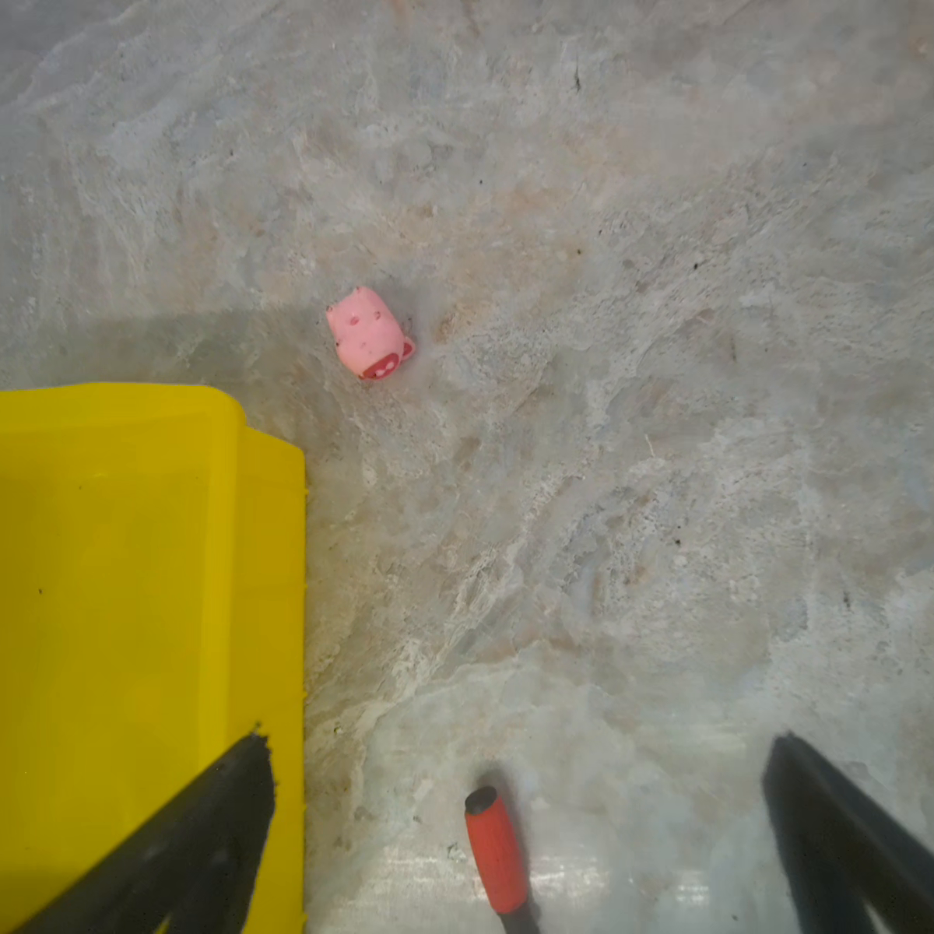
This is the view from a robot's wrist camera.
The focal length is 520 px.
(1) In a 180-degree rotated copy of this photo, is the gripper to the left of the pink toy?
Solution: Yes
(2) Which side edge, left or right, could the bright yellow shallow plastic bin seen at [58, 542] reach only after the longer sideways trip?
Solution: Right
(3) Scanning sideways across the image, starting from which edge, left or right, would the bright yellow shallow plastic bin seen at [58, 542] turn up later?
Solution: Right
